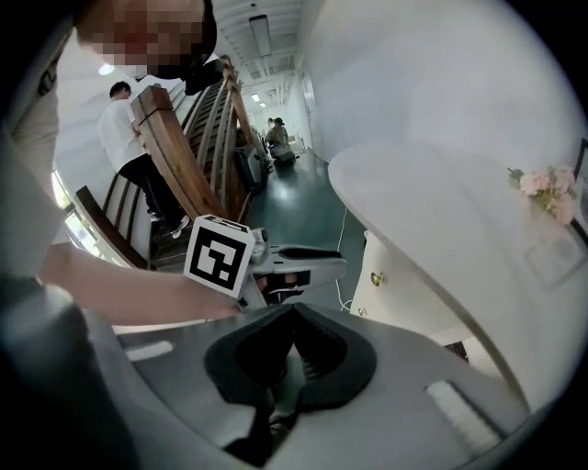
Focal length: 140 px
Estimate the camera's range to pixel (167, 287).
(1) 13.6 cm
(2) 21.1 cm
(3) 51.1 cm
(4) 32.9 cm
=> 1
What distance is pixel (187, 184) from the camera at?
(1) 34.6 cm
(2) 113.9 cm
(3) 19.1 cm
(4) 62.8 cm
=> 4
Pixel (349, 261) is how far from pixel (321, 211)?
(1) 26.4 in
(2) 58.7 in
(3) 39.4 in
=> 1
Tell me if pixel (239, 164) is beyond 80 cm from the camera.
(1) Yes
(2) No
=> 1
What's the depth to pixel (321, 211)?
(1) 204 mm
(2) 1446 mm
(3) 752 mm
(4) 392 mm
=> 2
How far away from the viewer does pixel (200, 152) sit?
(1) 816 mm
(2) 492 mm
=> 1
